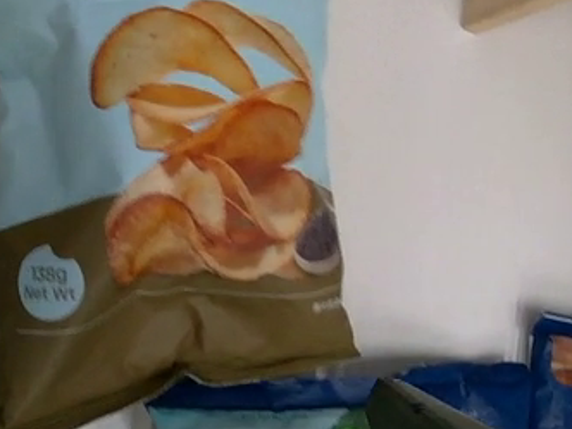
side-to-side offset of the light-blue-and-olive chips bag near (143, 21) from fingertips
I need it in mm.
left: 13
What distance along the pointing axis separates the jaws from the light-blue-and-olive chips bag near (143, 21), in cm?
13.1
